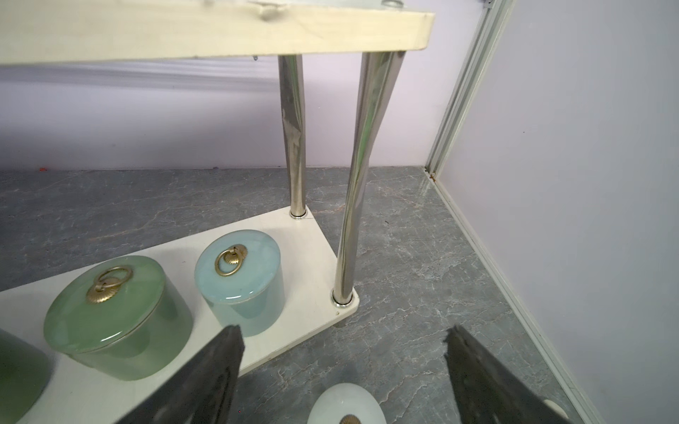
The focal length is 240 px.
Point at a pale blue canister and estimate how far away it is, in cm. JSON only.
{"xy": [239, 276], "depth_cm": 22.2}
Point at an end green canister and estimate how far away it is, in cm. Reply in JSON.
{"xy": [119, 321], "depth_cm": 18.9}
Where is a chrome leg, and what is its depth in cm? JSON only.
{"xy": [380, 65], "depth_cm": 12.9}
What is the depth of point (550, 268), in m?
0.388
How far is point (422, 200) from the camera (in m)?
0.590
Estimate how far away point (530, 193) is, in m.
0.416
